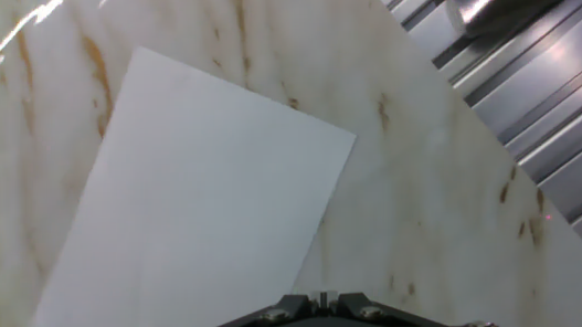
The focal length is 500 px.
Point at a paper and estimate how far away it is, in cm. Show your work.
Position in the image: (220, 164)
Edges: (82, 197), (292, 281)
Span in pixels = sqrt((292 - 82)**2 + (281 - 197)**2) = 226 px
Physical span ~ 20.5 cm
Distance from the camera = focal length * physical span / span in pixels = 500 * 20.5 / 226 = 45.4 cm
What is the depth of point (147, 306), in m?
0.45
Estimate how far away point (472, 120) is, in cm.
39.4
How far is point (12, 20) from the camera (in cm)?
45.6
